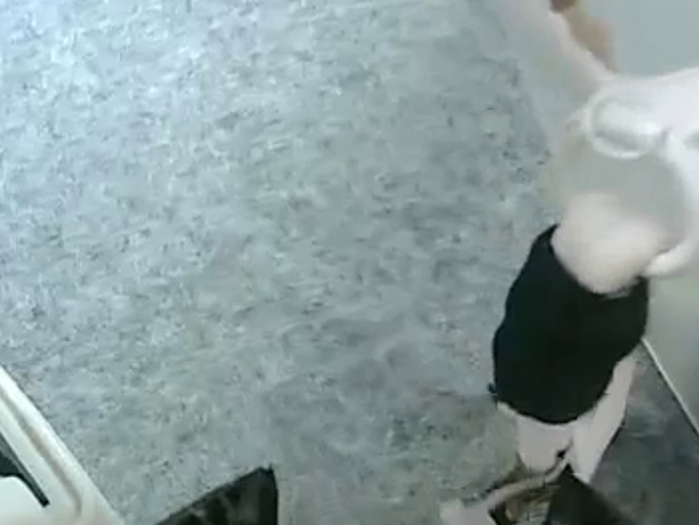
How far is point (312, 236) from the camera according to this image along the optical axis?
357 millimetres

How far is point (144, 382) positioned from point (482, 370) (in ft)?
0.400

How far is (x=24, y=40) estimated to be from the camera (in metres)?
0.432

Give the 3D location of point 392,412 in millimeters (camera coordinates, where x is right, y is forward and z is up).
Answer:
(15, 312, -52)

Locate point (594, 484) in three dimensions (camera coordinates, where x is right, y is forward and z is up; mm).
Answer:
(81, 292, -73)

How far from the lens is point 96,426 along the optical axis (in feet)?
1.033

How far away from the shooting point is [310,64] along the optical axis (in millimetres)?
413

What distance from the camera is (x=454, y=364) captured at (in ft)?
1.054

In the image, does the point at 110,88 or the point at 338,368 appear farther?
the point at 110,88

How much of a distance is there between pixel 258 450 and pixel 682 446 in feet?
0.472

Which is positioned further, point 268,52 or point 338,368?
point 268,52

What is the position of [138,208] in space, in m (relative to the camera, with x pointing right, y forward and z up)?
(-0.086, 0.370, 0.022)

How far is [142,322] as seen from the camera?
1.110 feet

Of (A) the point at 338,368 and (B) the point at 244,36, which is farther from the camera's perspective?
(B) the point at 244,36

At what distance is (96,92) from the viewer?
409 millimetres

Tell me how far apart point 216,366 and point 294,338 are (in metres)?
0.030

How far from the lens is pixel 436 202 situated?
0.364m

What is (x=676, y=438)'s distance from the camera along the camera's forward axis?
0.989 ft

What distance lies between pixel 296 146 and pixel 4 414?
0.215m

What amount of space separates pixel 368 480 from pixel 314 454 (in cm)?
2.1

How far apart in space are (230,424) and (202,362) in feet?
0.091
